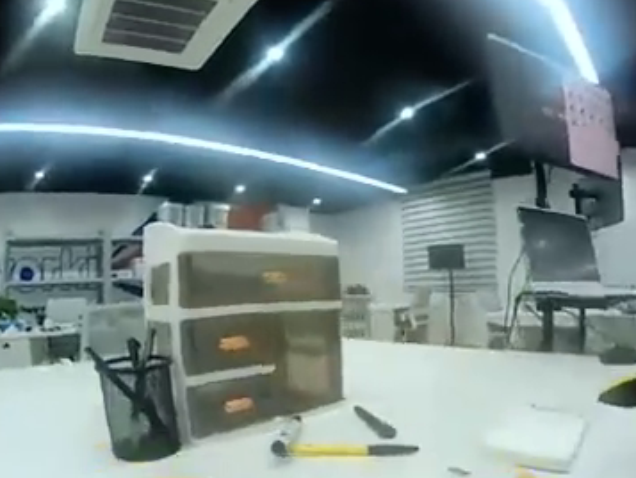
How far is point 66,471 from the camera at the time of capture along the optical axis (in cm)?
25.0

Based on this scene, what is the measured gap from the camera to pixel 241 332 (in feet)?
1.301

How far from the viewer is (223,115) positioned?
3624 mm

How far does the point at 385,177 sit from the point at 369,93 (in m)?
2.131

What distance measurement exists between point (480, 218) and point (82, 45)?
4.959m

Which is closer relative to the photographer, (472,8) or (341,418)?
(341,418)

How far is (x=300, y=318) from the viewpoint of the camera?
0.453 m

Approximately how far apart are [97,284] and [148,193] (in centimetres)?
162.4

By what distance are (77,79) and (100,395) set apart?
311.9 centimetres

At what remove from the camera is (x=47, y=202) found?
425.5 cm

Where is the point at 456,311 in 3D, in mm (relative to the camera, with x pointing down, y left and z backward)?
(951, -1891, -4809)

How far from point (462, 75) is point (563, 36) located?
120.5cm

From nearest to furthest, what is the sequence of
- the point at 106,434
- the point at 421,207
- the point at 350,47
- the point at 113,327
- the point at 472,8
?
the point at 106,434
the point at 113,327
the point at 472,8
the point at 350,47
the point at 421,207

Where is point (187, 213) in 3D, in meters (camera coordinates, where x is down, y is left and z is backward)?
(-0.423, 1.888, -5.262)

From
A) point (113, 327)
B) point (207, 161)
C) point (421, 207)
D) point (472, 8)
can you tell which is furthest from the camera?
point (421, 207)

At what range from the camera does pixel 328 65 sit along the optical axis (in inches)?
116.31

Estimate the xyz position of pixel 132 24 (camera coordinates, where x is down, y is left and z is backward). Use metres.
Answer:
(-1.306, 1.094, -1.754)

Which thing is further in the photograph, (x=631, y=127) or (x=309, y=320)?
(x=631, y=127)

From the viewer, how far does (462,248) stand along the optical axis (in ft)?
16.296

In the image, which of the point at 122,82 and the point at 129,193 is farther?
the point at 129,193

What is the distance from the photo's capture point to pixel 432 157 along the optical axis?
15.829ft

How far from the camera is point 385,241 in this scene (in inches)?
226.76

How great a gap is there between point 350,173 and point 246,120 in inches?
72.23
